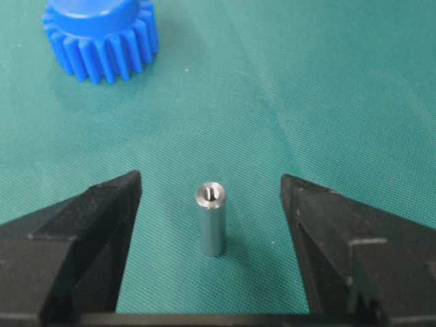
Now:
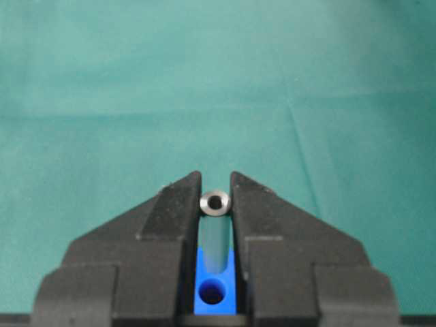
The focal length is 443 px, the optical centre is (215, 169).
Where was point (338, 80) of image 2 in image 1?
out of view
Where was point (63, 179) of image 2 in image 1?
out of view
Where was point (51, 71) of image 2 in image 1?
out of view
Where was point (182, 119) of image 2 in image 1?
out of view
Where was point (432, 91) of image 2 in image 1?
out of view
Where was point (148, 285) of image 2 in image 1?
on the gripper
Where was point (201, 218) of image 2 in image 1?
moved
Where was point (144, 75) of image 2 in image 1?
out of view
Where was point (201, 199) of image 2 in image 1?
moved
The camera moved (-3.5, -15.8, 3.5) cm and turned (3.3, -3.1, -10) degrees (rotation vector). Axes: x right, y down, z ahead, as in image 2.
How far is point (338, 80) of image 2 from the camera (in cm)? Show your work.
Match in image 1: out of view, so can't triangulate
Depth ~ 37.8 cm
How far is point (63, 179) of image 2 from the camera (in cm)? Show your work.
Match in image 1: out of view, so can't triangulate
Depth ~ 31.0 cm
